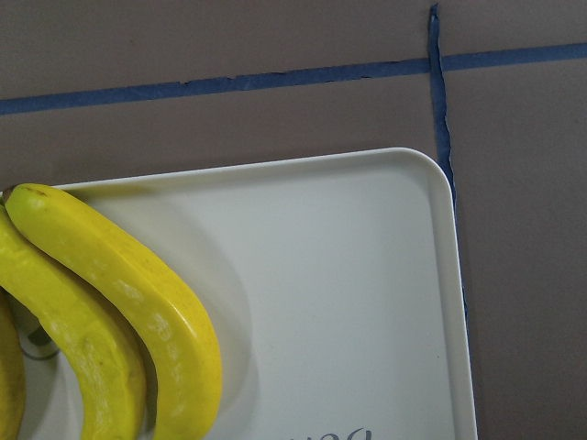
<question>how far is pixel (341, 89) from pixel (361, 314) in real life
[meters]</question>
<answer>Looks like 0.150 meters.</answer>
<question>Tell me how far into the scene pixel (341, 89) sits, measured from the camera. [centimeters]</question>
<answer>28.1 centimeters.</answer>
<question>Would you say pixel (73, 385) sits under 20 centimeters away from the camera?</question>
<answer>No</answer>
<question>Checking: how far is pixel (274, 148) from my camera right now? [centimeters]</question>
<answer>I'd say 28.1 centimeters.</answer>
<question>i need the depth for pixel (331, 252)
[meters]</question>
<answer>Estimated at 0.282 meters.</answer>
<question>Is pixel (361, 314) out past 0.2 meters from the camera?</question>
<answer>Yes</answer>
